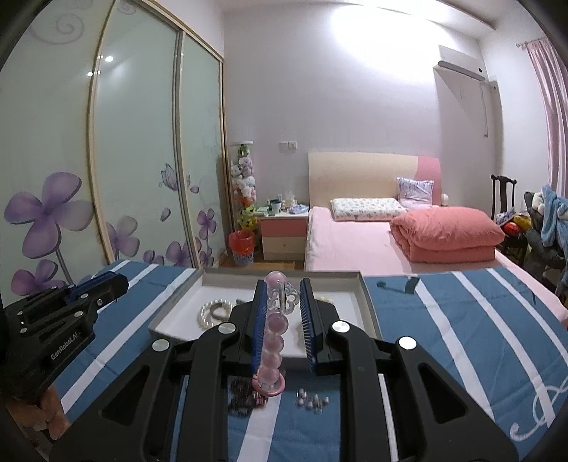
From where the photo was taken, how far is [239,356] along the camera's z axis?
0.220 ft

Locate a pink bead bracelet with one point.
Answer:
(273,341)

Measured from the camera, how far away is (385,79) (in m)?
1.76

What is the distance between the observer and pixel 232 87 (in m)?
2.02

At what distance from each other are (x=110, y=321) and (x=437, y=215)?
1.51 metres

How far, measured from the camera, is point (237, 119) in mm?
2134

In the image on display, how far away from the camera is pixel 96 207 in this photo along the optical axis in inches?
28.53

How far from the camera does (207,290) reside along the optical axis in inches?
16.56

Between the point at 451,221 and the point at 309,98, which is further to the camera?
the point at 309,98

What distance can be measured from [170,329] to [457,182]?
2.87 m

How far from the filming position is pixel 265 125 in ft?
6.97

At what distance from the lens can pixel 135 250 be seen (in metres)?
1.06

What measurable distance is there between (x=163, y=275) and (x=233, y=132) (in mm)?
2089

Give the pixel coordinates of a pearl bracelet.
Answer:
(215, 313)

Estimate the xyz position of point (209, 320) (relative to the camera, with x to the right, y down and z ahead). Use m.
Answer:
(-0.121, 0.148, 0.326)

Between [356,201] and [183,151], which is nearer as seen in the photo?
[183,151]

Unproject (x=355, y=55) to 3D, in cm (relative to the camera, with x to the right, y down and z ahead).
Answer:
(78.3, -190.6, 172.4)

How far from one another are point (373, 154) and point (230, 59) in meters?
1.96

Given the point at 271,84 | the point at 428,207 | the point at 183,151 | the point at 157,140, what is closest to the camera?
the point at 157,140
